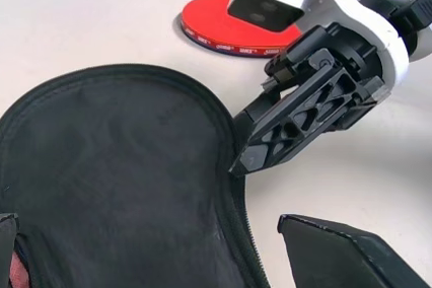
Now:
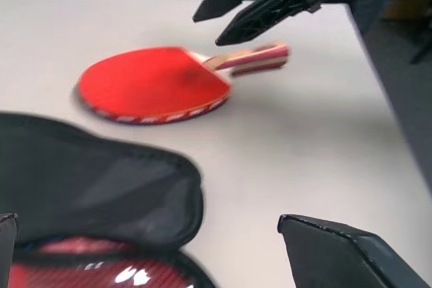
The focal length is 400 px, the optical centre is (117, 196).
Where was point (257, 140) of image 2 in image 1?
hidden
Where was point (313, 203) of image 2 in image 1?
[394, 143]
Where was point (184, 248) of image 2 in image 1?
hidden
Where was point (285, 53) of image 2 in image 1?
hidden
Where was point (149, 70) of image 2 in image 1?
hidden
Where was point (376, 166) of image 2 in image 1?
out of view
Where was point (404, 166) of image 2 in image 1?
out of view
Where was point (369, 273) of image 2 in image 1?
on the gripper
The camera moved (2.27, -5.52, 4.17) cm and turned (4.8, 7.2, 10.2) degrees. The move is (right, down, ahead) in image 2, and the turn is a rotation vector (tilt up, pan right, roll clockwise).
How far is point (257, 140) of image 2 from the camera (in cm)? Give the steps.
Match in image 1: hidden, so can't triangulate
Estimated depth ≈ 35.8 cm
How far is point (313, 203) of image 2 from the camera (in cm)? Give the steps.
Match in image 1: (394, 143)
Lens distortion: too large to triangulate
Estimated depth ≈ 29.7 cm
